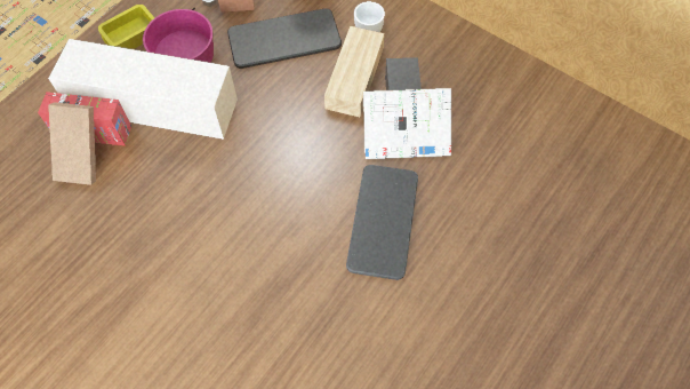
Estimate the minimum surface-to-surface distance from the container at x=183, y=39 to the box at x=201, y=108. 1.2cm
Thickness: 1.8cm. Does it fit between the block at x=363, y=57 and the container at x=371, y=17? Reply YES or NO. NO
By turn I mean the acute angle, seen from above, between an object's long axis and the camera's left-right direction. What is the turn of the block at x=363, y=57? 74°
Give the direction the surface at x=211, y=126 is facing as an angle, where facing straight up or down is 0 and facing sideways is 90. 90°
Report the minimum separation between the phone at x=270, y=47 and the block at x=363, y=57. 0.9cm
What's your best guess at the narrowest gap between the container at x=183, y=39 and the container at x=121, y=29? 1.0cm
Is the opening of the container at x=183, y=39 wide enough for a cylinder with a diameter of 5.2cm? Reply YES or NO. YES
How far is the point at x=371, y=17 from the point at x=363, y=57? 9.7cm
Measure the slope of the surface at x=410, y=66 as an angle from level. 0°
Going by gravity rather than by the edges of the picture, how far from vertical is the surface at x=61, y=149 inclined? 43°
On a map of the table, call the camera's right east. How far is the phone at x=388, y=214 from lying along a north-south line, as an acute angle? 11°
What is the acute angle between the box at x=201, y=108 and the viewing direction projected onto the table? 77°
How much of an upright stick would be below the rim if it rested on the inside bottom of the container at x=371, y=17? 2.4cm
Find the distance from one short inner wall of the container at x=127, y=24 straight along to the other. 6.3cm
